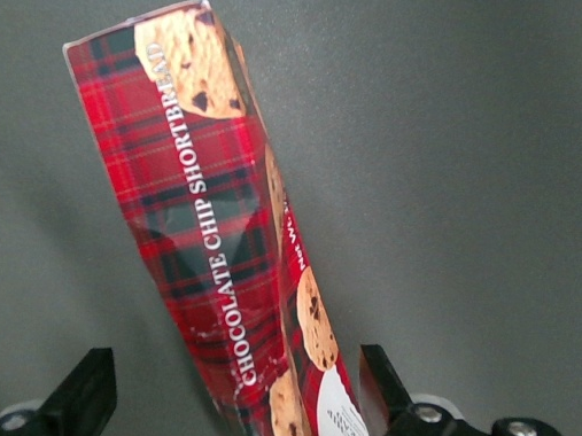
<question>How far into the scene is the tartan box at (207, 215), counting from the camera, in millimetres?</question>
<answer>117</answer>
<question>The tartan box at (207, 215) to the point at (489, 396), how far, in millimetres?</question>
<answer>206</answer>
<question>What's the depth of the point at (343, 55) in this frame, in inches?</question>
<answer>8.3</answer>
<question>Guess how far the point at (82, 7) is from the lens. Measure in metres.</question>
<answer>0.193</answer>
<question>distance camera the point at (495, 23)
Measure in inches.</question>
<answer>8.5</answer>
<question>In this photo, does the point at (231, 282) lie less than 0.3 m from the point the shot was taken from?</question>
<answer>Yes</answer>
